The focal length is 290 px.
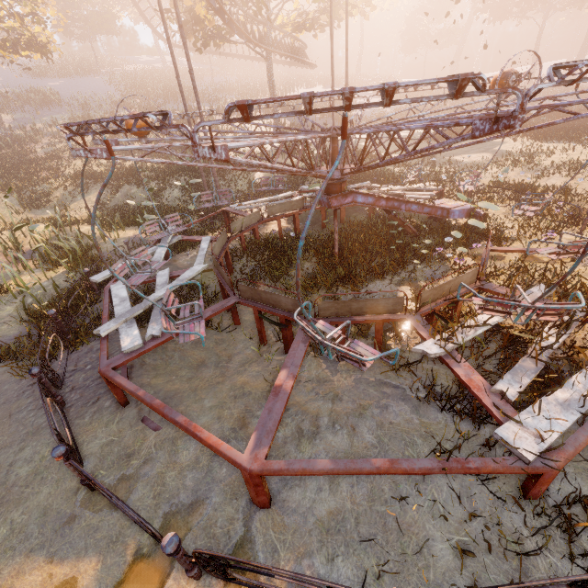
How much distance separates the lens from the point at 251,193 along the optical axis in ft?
55.9

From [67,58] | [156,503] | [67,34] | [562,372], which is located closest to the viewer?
[156,503]

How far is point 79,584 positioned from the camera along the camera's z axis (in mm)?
3271

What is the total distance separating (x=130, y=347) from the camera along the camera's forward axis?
5.06 meters

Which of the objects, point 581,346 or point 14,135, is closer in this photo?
point 581,346

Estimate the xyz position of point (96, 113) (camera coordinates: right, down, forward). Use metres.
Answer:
(-22.06, -20.11, 32.75)

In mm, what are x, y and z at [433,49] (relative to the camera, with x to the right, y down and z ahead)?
(26439, -46507, 55844)

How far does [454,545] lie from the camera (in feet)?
10.5

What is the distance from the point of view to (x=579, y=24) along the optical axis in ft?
196

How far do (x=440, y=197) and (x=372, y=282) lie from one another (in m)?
6.53

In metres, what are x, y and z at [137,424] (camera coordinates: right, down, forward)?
(-2.65, 2.21, 4.97)

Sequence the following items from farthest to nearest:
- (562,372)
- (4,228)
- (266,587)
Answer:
1. (4,228)
2. (562,372)
3. (266,587)

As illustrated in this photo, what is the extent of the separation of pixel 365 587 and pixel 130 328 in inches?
203

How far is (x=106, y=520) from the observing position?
3771 mm

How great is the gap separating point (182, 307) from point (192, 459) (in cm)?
233

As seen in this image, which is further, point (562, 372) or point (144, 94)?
point (144, 94)

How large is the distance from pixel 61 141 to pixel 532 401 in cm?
3608

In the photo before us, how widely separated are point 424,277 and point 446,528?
532cm

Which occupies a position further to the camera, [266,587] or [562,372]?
[562,372]

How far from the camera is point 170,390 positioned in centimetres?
565

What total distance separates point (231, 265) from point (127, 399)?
471cm

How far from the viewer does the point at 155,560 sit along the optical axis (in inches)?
133

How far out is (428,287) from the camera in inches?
266
